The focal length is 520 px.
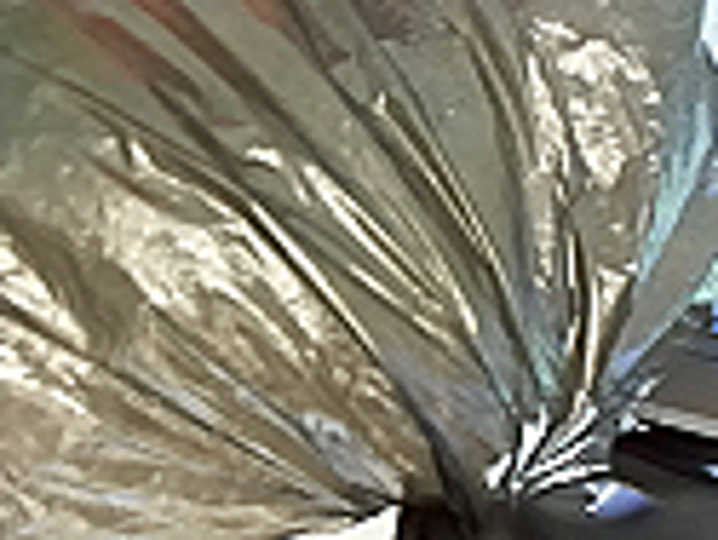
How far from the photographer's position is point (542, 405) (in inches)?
5.31

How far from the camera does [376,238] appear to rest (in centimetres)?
12.4

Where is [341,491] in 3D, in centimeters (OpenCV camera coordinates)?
(-0.5, 5.8, 13.7)

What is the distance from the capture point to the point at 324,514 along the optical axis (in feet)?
0.460

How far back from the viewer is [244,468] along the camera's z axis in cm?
13.5

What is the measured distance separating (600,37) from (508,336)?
7.8 centimetres

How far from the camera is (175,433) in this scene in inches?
5.26

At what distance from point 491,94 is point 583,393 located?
8.2 centimetres

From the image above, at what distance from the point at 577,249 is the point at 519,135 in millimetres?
32

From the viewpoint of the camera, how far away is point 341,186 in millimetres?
124

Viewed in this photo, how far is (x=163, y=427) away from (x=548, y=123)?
124 mm

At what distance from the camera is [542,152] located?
0.130 m

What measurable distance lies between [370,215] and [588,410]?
81 millimetres

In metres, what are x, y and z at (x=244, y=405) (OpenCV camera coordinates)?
(-0.029, 0.034, 0.131)

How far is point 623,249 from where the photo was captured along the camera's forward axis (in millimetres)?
133

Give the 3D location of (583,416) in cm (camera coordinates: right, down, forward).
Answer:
(6.1, 4.0, 14.2)

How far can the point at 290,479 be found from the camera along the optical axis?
0.445 ft

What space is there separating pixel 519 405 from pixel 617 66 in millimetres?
88
